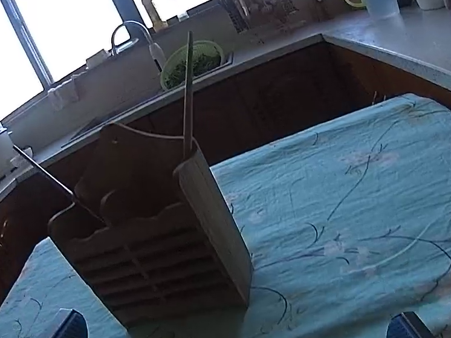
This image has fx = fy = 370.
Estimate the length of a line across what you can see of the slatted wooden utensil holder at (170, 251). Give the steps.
Physical size ≈ 18.2 cm
Edges: (99, 138), (183, 314)
Apparent size = sqrt((183 - 99)^2 + (314 - 138)^2) = 195 px
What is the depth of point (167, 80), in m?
1.556
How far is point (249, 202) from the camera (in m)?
0.476
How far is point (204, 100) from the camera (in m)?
1.325
